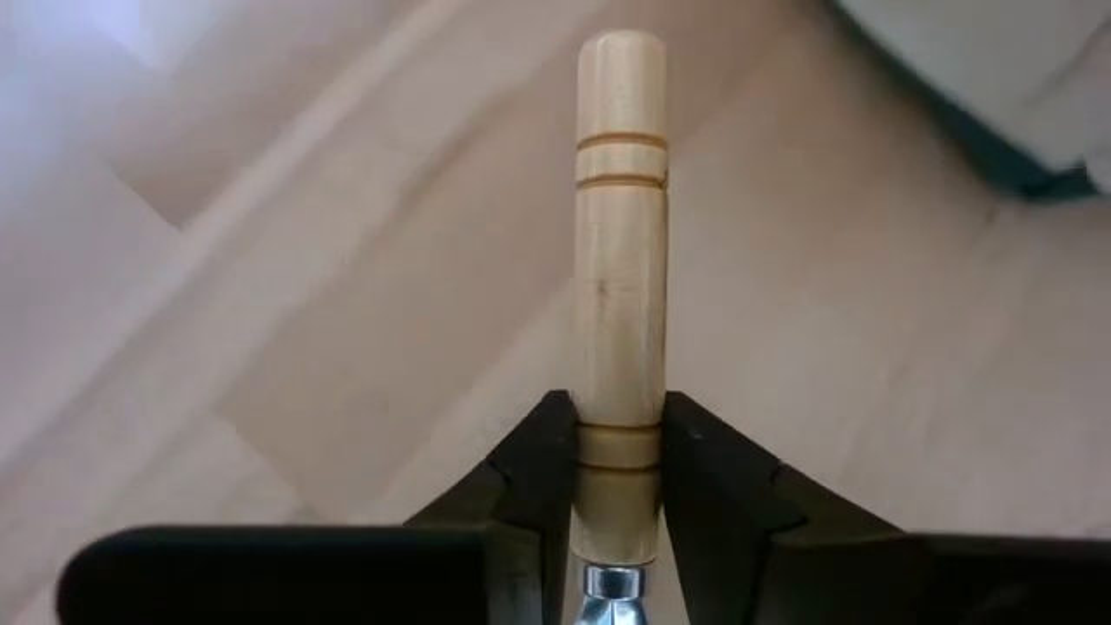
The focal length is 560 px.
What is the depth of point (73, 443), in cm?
14.3
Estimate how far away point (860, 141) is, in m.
0.15
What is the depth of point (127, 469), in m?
0.14
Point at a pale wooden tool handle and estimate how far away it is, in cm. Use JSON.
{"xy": [622, 63], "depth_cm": 9.9}
